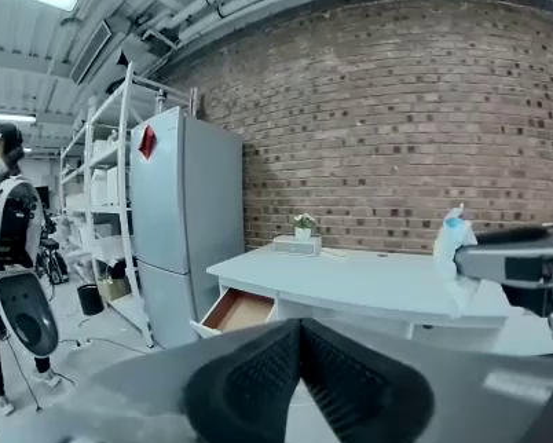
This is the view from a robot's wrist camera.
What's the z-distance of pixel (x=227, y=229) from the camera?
About 129.3 centimeters from the camera.
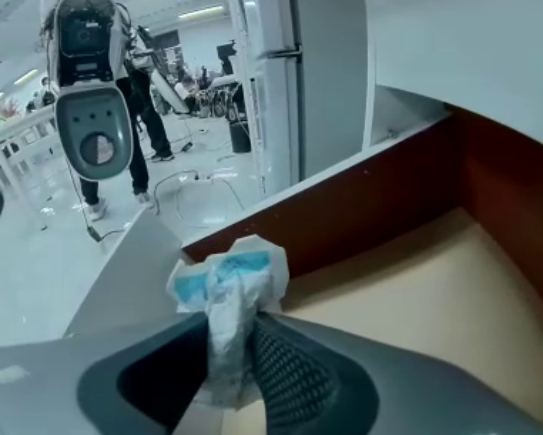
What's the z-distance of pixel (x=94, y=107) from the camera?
About 69.8 centimeters from the camera.
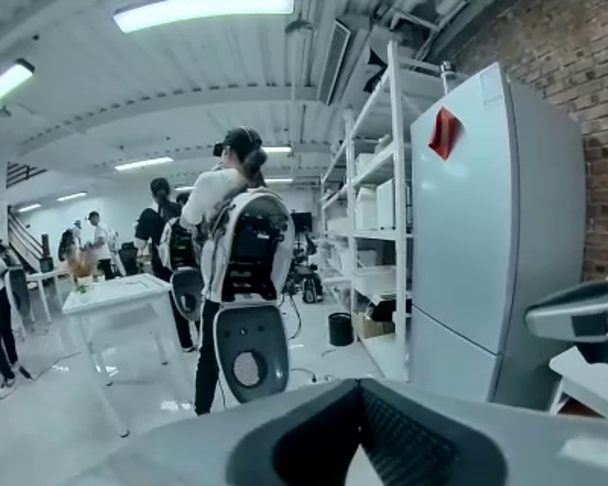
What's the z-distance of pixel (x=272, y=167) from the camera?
About 401.3 centimeters from the camera.
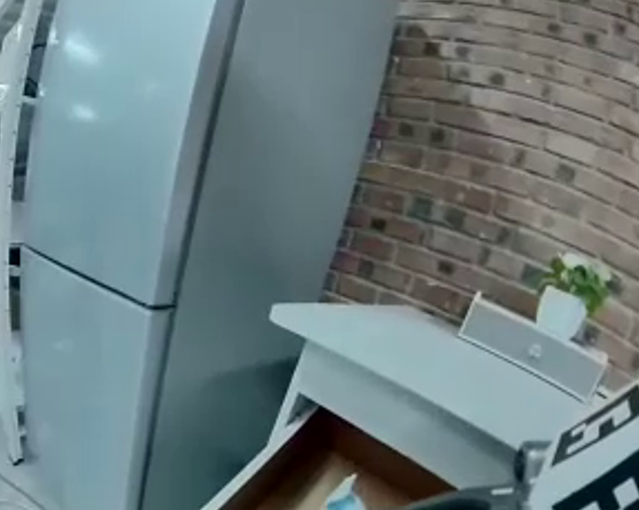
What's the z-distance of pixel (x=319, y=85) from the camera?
About 60.6 centimeters from the camera.
